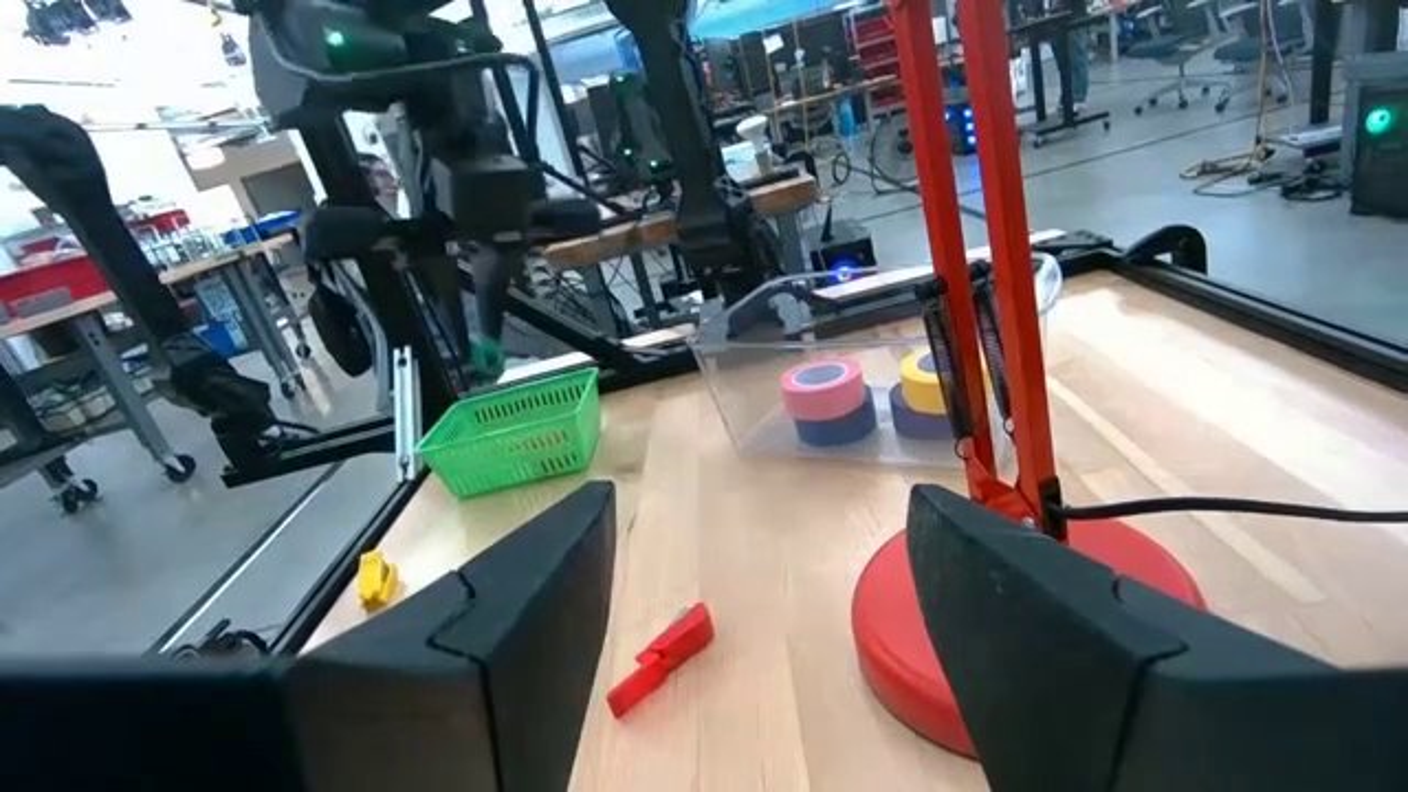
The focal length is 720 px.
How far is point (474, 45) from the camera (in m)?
0.455
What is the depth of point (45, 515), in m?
3.734
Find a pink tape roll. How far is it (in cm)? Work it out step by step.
Position in the image: (823, 383)
Opposite edges: (782, 389), (865, 389)
Size in the image = 865 - 782 = 83 px
Physical size ≈ 5.6 cm
Distance from the camera = focal length · physical size / size in the image = 720 · 5.6 / 83 = 48.6 cm
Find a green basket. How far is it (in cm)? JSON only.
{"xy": [515, 436], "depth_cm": 59.7}
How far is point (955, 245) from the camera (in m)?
0.272
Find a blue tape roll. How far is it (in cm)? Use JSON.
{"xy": [843, 430], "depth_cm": 49.5}
